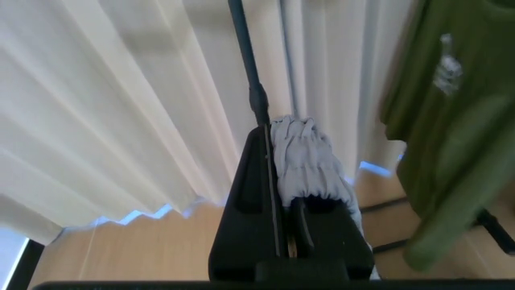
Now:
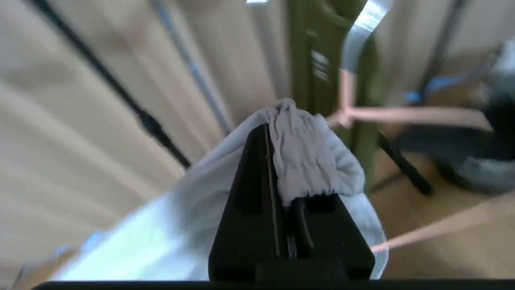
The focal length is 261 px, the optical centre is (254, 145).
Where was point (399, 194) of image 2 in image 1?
[475, 244]
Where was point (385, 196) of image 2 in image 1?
[458, 243]
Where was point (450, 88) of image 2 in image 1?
out of view
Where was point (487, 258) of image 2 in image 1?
out of view
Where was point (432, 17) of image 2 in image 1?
out of view
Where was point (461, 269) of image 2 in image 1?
out of view
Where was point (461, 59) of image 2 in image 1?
out of view
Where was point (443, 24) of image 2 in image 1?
out of view
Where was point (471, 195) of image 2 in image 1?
out of view
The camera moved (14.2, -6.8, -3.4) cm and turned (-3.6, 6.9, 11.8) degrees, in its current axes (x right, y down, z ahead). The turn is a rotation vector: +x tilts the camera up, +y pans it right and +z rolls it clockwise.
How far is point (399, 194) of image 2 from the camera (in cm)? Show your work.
Match in image 1: (475, 244)
Lens distortion: too large to triangulate
Depth by eye ≈ 111.6 cm
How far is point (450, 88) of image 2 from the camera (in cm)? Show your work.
Match in image 1: out of view, so can't triangulate
Depth by eye ≈ 124.9 cm
